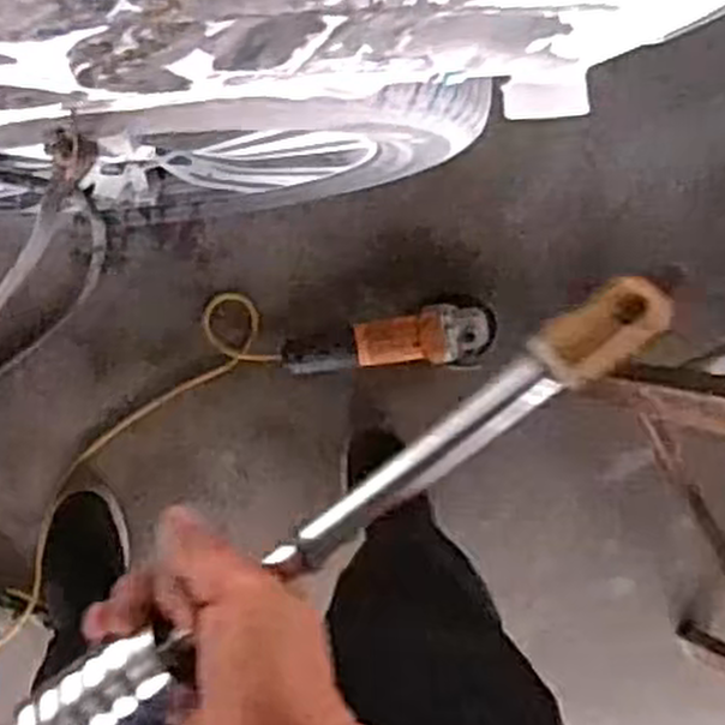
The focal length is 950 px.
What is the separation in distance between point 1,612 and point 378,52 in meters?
1.05

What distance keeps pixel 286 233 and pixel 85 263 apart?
280mm

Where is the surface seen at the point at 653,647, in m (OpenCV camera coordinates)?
(0.389, 0.387, 1.505)

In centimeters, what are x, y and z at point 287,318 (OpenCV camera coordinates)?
(-10.7, -6.2, 132.6)

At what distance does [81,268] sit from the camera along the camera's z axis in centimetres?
119.2

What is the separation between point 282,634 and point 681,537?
1.16 metres

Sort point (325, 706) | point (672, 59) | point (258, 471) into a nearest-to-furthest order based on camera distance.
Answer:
point (325, 706), point (258, 471), point (672, 59)

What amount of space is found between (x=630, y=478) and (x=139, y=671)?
1152mm

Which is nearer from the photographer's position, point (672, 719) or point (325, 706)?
point (325, 706)

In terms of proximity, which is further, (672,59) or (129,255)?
(672,59)

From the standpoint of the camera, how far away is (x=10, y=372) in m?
1.25

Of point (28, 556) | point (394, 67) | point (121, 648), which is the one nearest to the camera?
point (121, 648)

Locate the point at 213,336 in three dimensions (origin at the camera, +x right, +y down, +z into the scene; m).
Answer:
(-0.210, -0.036, 1.318)

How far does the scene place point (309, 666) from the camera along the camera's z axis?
1.342 feet

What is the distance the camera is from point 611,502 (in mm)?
1515

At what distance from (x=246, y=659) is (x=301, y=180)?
758mm

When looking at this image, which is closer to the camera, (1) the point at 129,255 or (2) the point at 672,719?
(1) the point at 129,255

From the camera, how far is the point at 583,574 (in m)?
1.55

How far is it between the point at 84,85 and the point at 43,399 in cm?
92.2

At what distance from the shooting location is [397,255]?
4.350 ft

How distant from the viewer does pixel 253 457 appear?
1.37m

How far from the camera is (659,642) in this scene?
1.50 metres

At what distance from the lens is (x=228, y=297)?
51.38 inches
